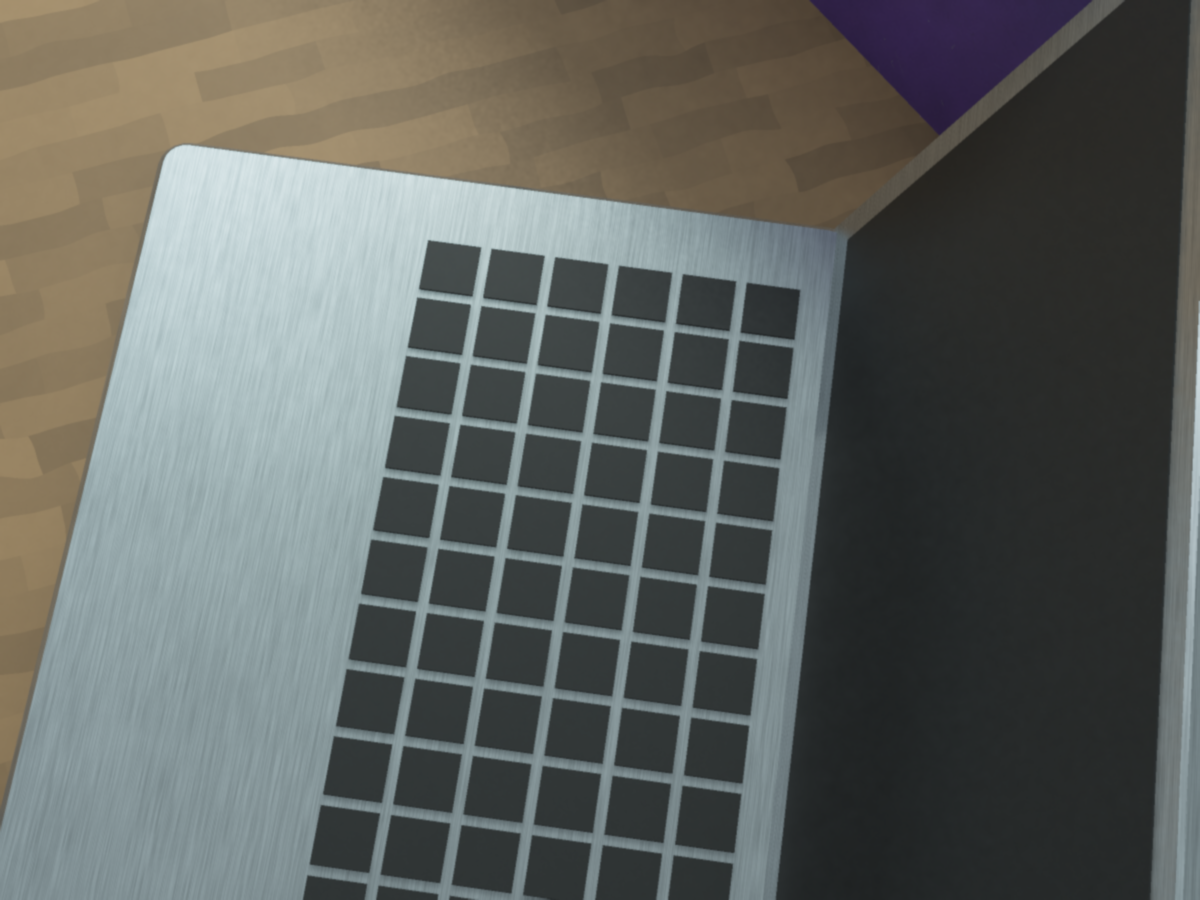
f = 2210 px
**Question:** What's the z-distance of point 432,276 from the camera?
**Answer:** 650 millimetres

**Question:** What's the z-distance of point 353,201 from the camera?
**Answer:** 660 millimetres

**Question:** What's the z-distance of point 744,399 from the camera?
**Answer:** 638 millimetres

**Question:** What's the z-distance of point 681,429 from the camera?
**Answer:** 633 millimetres

